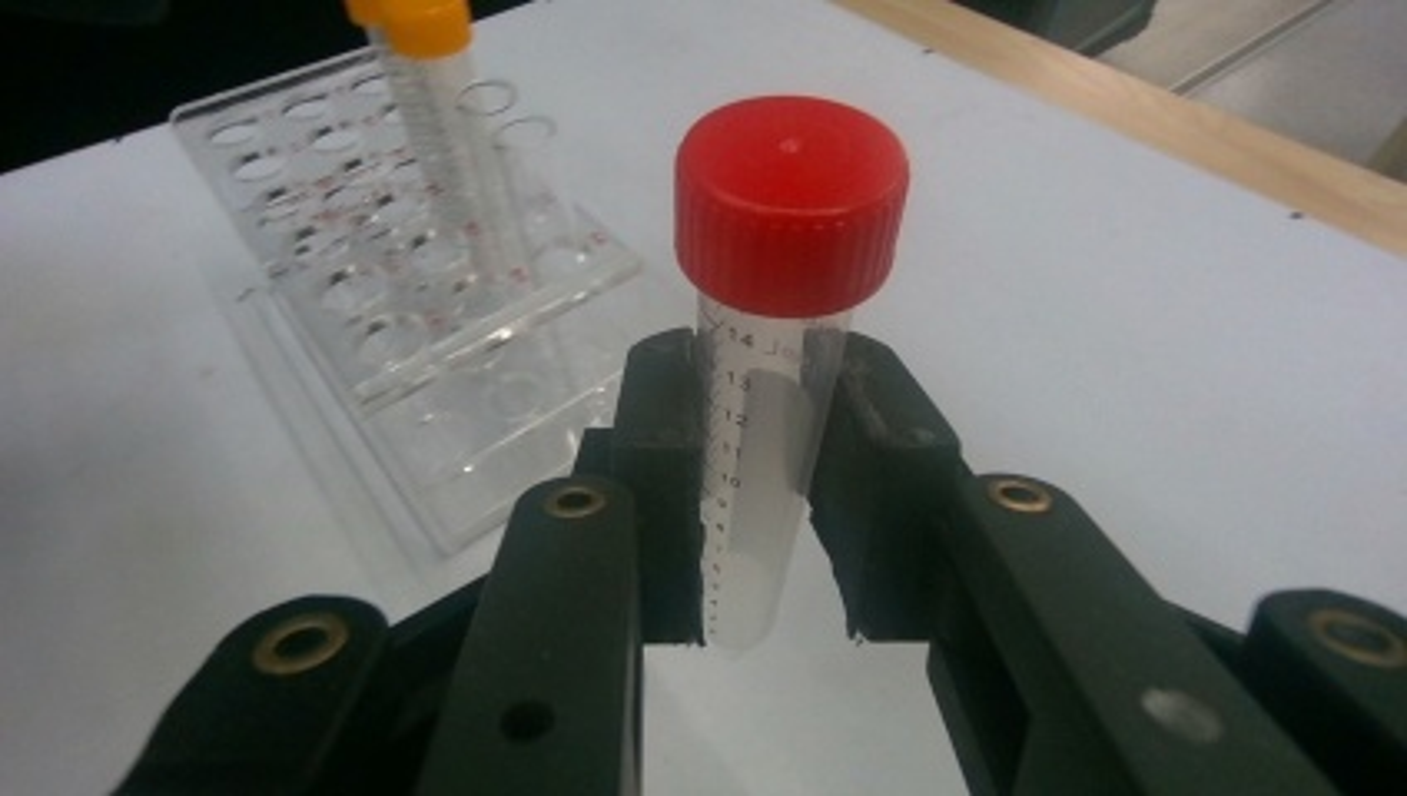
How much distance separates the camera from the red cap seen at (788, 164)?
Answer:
0.053 m
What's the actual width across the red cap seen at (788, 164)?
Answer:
0.017 m
